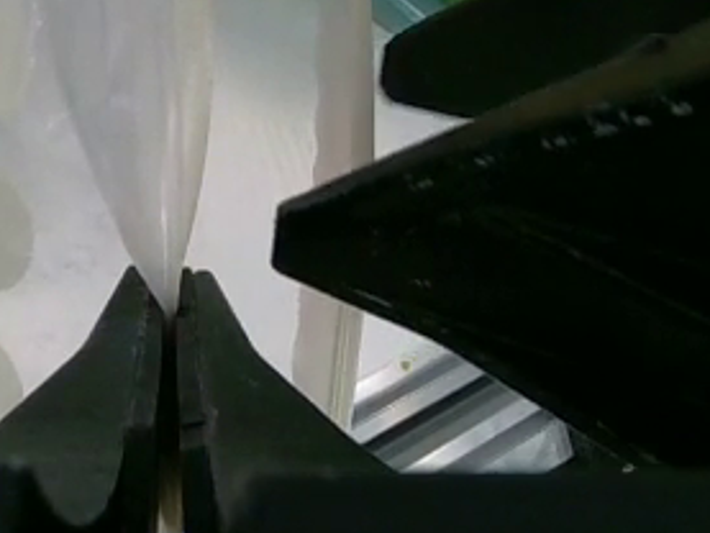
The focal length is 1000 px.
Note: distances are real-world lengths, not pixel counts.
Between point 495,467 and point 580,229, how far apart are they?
0.34 metres

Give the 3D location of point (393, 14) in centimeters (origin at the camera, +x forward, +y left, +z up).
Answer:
(31.3, -1.2, 7.9)

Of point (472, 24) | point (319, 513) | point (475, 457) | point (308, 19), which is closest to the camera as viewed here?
point (319, 513)

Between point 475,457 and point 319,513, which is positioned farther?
point 475,457

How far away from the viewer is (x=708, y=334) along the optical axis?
13.9 centimetres

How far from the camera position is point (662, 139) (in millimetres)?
125

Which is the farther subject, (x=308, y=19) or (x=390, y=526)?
(x=308, y=19)

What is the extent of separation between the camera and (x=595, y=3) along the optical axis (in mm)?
179

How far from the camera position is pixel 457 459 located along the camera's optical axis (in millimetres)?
449

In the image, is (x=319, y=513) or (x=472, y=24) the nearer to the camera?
(x=319, y=513)

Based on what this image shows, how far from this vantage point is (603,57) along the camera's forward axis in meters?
0.18

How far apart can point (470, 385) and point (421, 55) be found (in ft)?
0.92

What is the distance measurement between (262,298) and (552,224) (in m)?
0.25

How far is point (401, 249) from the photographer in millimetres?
152

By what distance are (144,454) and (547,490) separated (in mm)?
54

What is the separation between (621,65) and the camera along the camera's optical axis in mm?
128

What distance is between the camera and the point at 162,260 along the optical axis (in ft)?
0.45

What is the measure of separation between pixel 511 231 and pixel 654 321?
0.85 inches

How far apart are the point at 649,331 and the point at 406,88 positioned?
0.07 m

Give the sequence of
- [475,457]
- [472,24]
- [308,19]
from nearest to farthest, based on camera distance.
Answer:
[472,24]
[308,19]
[475,457]

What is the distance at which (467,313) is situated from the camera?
15.4 centimetres

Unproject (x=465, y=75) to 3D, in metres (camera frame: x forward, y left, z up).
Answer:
(0.190, -0.020, 0.036)

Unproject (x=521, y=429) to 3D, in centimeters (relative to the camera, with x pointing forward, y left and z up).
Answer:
(46.6, -7.1, -7.0)
